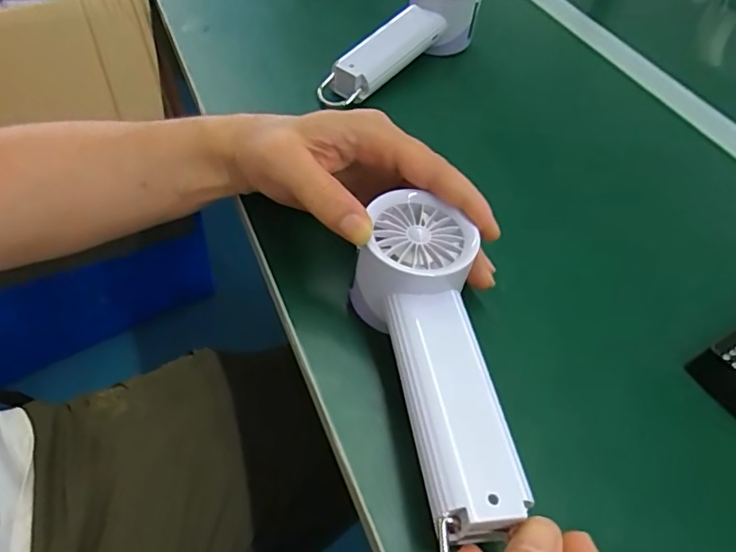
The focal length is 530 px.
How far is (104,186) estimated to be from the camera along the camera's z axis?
330 mm

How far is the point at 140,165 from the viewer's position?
1.076 feet

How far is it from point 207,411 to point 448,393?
0.25 metres

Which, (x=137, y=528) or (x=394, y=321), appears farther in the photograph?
(x=137, y=528)

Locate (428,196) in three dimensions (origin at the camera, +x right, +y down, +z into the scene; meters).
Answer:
(0.033, -0.045, 0.302)

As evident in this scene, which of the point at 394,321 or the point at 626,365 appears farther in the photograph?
the point at 626,365

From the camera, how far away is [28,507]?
334 millimetres

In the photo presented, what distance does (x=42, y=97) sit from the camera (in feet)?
1.75

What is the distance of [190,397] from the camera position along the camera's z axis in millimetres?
424

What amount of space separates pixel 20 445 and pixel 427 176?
1.159ft

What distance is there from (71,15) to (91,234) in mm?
334

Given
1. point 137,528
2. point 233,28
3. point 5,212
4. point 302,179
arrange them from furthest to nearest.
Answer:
point 233,28, point 137,528, point 5,212, point 302,179

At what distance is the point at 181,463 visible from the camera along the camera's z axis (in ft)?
1.31

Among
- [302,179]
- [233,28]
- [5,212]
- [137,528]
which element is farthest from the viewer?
[233,28]

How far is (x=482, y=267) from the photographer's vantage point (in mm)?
315

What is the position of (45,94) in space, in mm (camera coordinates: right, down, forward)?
(-350, -197, 536)

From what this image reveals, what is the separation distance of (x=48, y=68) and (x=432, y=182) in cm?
47.6

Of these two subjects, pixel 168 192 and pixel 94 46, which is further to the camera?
pixel 94 46

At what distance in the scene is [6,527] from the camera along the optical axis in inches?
12.63

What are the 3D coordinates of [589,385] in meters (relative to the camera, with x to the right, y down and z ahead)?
(0.126, 0.063, 0.321)

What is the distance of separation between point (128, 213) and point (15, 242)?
7.9 centimetres

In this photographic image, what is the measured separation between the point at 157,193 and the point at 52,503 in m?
0.23

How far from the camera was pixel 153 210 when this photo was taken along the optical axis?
0.34 meters
